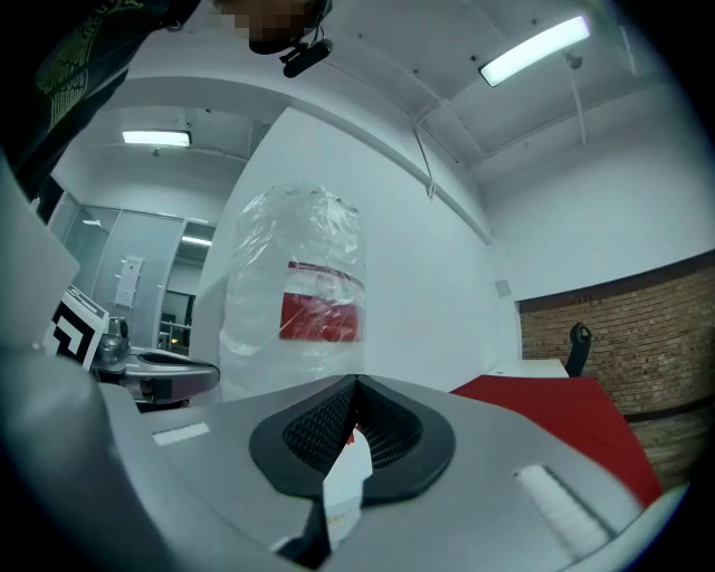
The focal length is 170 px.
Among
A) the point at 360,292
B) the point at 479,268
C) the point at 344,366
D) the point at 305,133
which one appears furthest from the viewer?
the point at 479,268

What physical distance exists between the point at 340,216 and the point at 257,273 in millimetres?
149

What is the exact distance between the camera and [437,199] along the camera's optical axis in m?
1.045

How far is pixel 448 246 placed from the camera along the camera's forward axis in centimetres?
97.8

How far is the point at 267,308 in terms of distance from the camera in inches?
7.44

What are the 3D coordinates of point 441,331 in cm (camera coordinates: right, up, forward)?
(41.8, -22.1, 77.4)

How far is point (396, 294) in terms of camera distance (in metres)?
0.644

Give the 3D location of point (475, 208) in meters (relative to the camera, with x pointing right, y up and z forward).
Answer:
(1.179, 0.788, 1.401)

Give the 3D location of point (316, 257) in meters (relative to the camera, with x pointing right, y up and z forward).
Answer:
(-0.054, 0.039, 0.218)

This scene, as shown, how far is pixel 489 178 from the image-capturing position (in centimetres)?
155.0

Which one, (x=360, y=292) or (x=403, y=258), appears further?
(x=403, y=258)

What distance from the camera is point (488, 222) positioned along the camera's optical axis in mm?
1618

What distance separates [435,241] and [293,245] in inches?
34.68

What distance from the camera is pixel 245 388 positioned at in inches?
6.65

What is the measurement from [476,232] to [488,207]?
26.64 inches

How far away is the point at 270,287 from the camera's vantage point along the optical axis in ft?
0.638

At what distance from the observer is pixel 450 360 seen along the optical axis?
2.582 ft

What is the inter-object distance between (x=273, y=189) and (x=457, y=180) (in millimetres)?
1717

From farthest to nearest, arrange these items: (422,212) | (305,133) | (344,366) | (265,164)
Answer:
(422,212) → (305,133) → (265,164) → (344,366)

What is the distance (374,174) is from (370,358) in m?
0.803

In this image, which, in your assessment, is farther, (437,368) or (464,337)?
(464,337)

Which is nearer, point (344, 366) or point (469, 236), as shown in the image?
point (344, 366)

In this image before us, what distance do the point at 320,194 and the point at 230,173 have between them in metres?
2.758
